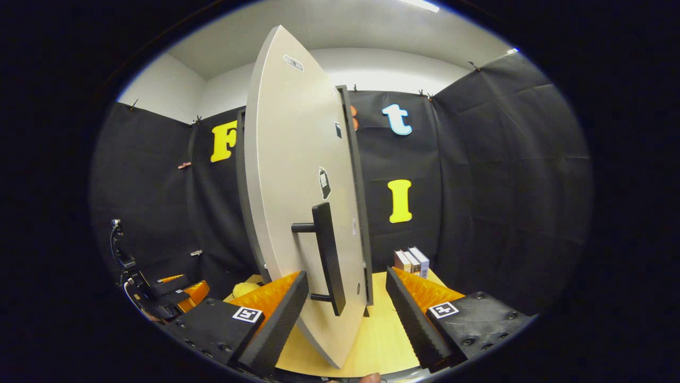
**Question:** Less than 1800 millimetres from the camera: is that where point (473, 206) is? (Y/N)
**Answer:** Y.

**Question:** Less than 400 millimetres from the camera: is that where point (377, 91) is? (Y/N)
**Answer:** N.

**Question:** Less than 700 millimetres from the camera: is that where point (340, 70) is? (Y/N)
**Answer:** N.

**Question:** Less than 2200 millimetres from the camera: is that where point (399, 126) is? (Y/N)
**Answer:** Y.

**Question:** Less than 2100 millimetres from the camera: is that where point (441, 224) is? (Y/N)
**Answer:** Y.

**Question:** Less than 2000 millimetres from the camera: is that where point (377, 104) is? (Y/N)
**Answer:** Y.

